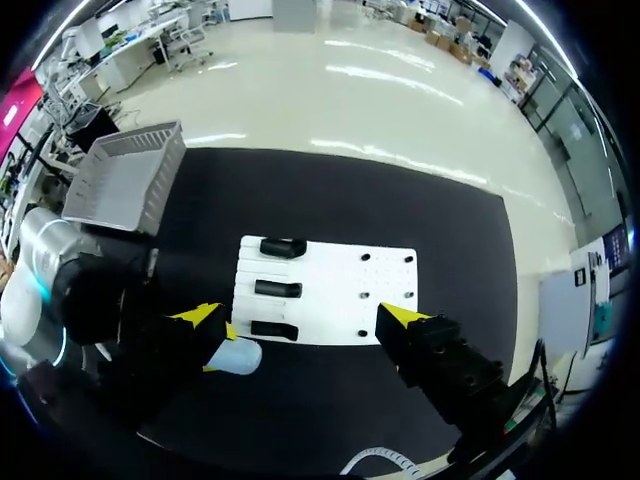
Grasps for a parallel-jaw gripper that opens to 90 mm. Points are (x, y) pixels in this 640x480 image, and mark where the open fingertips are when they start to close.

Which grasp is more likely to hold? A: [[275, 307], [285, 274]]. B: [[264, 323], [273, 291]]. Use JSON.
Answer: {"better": "A", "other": "finger_hits_object"}

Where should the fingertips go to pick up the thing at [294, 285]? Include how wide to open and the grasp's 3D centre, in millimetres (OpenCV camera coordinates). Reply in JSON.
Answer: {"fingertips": [[278, 303], [280, 276]], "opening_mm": 41, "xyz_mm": [-41, 82, 298]}

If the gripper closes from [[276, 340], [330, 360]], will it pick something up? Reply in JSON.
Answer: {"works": false, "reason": "slips"}

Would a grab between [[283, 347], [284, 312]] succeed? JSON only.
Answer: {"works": true}

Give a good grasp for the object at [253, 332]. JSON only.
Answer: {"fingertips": [[274, 342], [276, 314]]}

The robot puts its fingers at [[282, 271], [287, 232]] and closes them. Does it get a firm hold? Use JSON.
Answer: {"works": true}

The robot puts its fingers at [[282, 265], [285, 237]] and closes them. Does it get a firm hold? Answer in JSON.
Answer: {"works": true}

